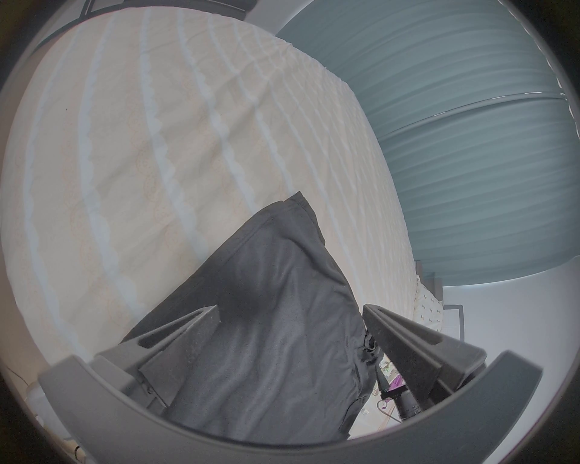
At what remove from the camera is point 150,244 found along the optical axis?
0.353ft

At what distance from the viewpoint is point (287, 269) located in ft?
0.64

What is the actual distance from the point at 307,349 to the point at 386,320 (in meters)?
0.19

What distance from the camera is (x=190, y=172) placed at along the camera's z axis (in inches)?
5.44

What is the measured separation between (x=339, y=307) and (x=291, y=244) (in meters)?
0.16

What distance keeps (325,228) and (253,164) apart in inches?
6.30

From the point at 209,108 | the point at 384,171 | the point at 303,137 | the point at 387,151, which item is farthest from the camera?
the point at 387,151

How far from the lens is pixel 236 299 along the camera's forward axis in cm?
14.8

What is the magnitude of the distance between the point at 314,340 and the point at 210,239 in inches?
8.21

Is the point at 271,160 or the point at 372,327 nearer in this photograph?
the point at 372,327

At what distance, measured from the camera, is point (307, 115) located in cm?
31.1

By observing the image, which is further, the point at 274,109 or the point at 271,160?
the point at 274,109

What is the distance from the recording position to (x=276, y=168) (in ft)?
0.72

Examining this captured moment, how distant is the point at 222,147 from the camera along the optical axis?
165 mm

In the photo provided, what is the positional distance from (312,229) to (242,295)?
13.8 cm

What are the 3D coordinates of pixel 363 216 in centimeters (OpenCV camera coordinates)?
(20.4, -4.2, 40.6)

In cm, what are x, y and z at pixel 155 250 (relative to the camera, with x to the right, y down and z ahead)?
(-11.6, 1.6, 11.0)

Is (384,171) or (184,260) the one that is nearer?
(184,260)

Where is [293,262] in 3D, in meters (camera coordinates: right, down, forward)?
(0.005, 0.041, 0.203)

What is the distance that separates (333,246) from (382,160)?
879mm

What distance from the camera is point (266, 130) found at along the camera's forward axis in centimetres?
21.7

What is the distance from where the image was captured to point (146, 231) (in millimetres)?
106

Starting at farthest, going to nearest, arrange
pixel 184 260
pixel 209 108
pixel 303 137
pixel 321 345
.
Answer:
pixel 303 137, pixel 321 345, pixel 209 108, pixel 184 260
